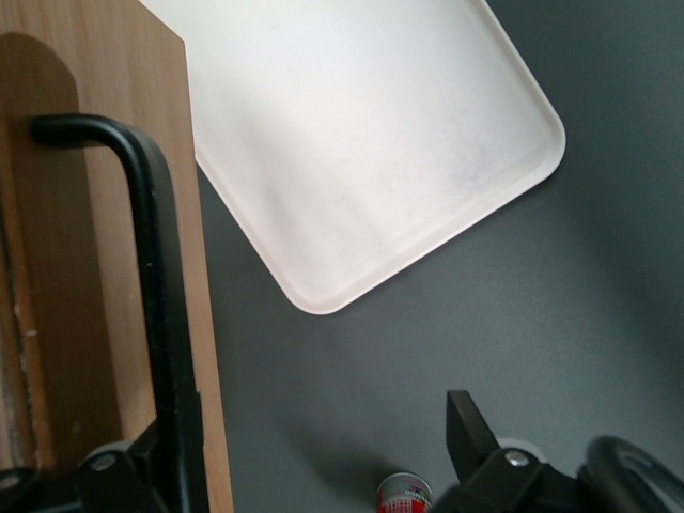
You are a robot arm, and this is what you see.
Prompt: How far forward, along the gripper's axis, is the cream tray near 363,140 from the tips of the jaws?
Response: Around 21.8cm to go.

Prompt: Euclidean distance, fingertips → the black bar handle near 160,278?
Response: My estimate: 7.8cm.

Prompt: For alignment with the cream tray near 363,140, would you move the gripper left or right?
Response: Easy: right.

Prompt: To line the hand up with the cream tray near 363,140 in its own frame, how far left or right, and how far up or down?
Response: Go 2.3cm right and 12.7cm up.

